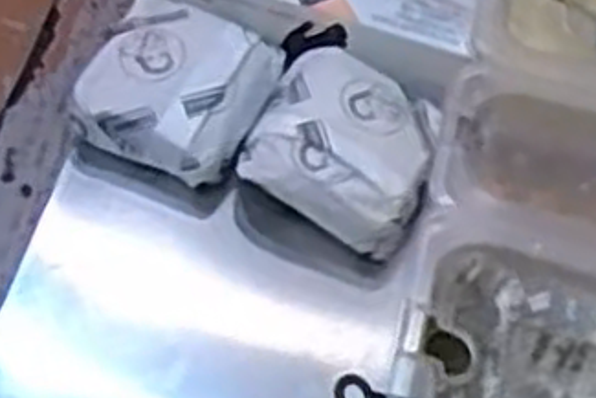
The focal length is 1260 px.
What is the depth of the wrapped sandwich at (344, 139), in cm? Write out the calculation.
Opposite edges: (269, 100), (421, 197)
Real span ~ 10.9 cm
Span in the image = sqrt((421 - 269)**2 + (197 - 100)**2) = 180 px
Distance from the camera = focal length * real span / span in the image = 1260 * 10.9 / 180 = 76.3 cm
